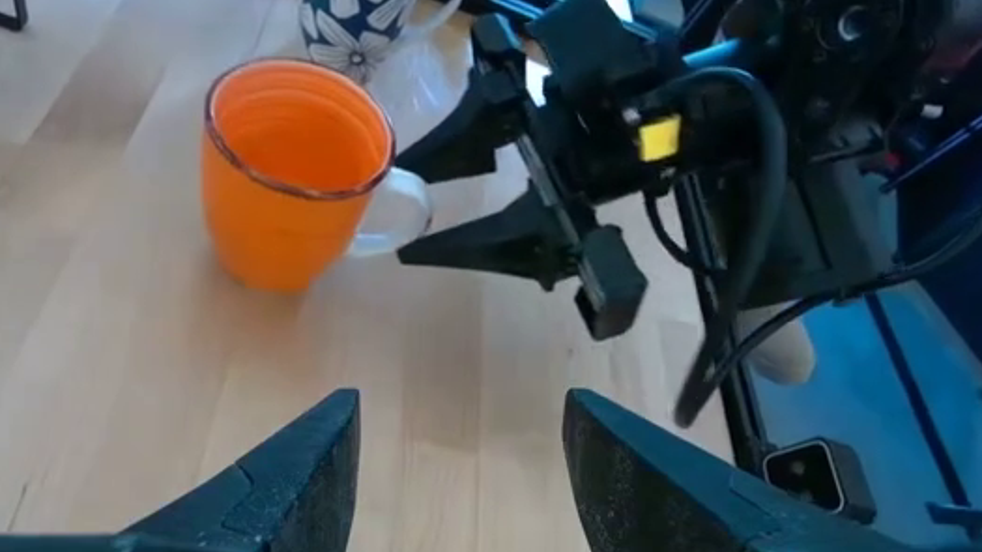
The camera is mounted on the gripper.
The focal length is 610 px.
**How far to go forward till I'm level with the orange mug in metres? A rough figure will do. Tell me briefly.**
Roughly 0.23 m ahead of the tips.

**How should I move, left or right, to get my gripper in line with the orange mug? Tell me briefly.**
Should be left.

